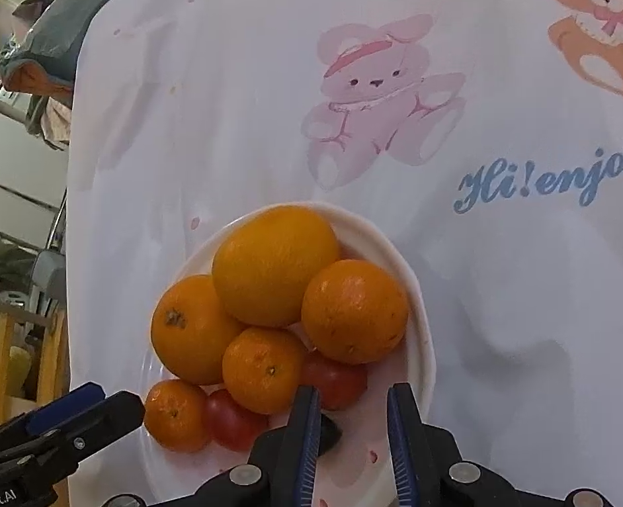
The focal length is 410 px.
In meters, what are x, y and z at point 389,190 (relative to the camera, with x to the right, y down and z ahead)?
(0.041, -0.034, 0.212)

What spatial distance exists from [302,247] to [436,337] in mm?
71

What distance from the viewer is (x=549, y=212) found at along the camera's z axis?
15.1 cm

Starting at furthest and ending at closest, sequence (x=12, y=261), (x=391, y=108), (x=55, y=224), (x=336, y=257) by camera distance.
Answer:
1. (x=55, y=224)
2. (x=12, y=261)
3. (x=391, y=108)
4. (x=336, y=257)

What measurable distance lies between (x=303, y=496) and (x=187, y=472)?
7.03 inches

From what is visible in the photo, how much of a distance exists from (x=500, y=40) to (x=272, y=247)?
17.6cm

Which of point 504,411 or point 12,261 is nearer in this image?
point 504,411

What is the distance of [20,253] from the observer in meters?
1.888

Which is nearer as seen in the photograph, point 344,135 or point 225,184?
point 344,135

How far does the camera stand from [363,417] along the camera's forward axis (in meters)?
0.178

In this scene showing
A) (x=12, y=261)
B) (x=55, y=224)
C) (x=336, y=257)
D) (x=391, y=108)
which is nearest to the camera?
(x=336, y=257)

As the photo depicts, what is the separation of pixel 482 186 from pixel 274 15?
28.4 cm

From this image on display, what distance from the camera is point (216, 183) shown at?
0.987 feet

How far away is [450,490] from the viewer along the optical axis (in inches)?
2.60

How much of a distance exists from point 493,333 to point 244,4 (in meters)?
0.417

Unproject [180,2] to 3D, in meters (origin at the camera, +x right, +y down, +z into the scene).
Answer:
(-0.186, -0.346, 0.463)

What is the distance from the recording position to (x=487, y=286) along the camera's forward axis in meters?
0.158

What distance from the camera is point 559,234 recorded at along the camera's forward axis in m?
0.146

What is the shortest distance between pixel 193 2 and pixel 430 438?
0.572m

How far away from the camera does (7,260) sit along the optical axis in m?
1.823

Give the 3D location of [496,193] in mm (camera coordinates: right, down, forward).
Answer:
(81, -28, 167)

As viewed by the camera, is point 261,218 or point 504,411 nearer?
point 504,411

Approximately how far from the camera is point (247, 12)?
376 millimetres
